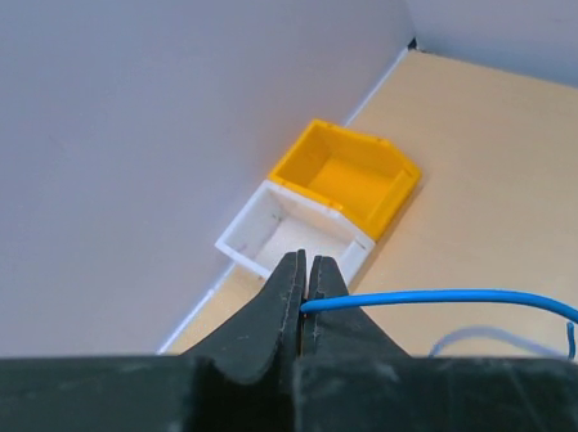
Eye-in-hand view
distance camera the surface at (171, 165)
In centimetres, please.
~63.5 centimetres
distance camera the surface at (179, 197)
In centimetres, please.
~66.3 centimetres
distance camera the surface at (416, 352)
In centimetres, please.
~58.5 centimetres
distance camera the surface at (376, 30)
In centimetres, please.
~79.6 centimetres
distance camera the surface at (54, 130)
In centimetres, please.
~52.3 centimetres
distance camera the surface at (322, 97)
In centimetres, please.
~77.2 centimetres
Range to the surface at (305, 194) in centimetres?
~67.8 centimetres
